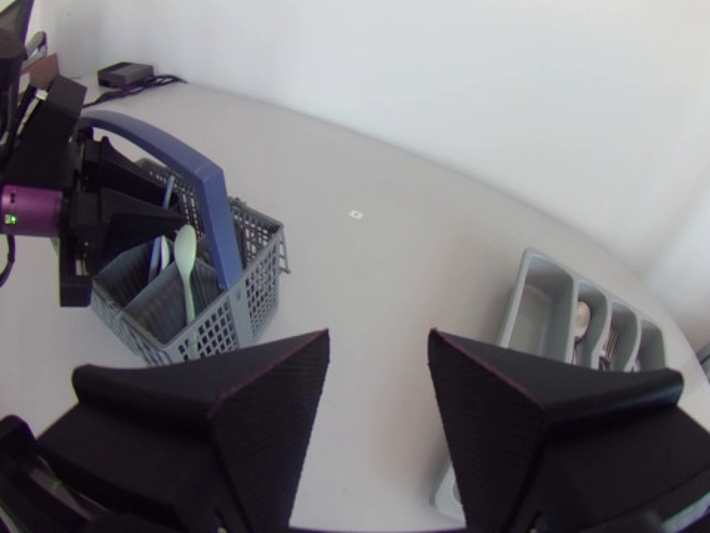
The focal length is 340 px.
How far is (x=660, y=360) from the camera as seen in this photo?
0.323 m

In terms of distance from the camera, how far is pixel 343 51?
611mm

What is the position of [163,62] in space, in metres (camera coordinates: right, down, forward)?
(-0.650, -0.651, 0.826)

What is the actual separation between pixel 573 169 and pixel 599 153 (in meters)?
0.068

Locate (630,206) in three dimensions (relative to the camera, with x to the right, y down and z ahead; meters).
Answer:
(0.573, -0.119, 0.521)

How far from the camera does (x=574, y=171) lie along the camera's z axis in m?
0.548

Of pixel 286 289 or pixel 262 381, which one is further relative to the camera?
pixel 286 289

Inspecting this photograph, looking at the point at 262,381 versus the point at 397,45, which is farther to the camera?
the point at 397,45

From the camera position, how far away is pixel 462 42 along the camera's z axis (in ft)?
1.649

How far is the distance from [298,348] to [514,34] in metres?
0.637

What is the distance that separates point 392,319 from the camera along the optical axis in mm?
383

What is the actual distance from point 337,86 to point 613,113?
1.901ft

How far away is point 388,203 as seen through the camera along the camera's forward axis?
539mm

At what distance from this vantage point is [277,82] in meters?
0.722

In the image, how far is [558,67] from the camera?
44.6cm

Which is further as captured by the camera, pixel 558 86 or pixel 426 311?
pixel 558 86

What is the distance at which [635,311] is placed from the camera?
1.211 feet

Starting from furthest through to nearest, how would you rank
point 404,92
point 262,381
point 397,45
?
point 404,92 > point 397,45 > point 262,381

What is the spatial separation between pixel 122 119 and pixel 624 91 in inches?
28.68

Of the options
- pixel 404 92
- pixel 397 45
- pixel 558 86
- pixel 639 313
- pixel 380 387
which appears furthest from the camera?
pixel 404 92

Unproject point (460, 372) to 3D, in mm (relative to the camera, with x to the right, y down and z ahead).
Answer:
(31, 32, 95)

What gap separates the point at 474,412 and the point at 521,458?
2.7 centimetres

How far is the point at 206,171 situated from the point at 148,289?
0.147 meters
